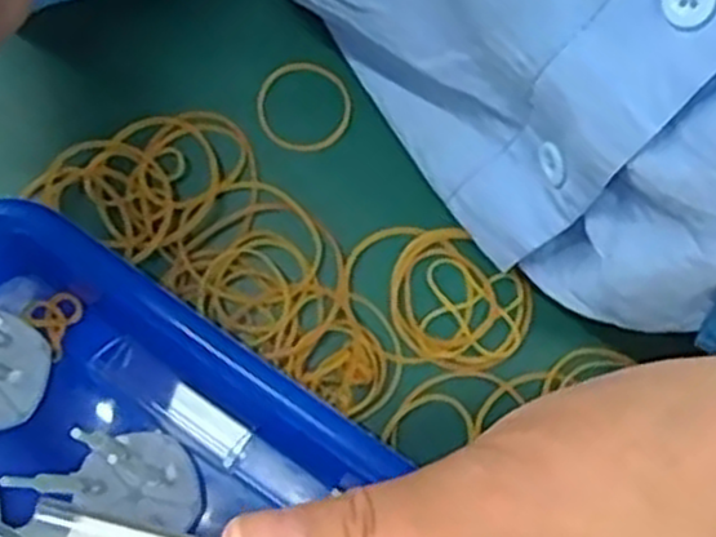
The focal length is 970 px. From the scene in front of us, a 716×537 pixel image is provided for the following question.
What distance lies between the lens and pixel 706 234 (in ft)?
0.733

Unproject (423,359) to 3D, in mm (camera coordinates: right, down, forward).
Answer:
(22, 30, 324)

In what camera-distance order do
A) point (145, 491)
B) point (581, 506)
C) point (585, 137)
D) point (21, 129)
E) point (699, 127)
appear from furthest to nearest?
point (21, 129) → point (145, 491) → point (585, 137) → point (699, 127) → point (581, 506)

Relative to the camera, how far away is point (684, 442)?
0.654 ft

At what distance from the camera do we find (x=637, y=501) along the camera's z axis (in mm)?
188

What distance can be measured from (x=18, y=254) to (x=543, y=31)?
187 mm

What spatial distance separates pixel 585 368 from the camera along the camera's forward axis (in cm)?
32.1

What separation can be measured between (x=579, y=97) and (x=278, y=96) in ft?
0.474

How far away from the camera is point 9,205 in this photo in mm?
316

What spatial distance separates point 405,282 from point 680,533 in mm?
156

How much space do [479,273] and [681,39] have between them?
135 mm

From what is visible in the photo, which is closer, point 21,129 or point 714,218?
point 714,218

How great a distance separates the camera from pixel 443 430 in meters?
0.321

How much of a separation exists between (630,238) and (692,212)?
3.3cm

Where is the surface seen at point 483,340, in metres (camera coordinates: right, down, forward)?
(0.042, 0.024, 0.326)

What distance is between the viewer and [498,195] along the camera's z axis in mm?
298

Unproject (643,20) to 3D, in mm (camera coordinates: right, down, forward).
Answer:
(64, -56, 215)

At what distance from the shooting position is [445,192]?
32.0 centimetres

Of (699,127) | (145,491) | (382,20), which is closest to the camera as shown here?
(699,127)

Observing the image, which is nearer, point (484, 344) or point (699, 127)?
point (699, 127)

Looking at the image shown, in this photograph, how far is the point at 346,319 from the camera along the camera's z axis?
0.325 metres

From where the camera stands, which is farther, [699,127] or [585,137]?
[585,137]

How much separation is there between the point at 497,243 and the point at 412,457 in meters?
0.076
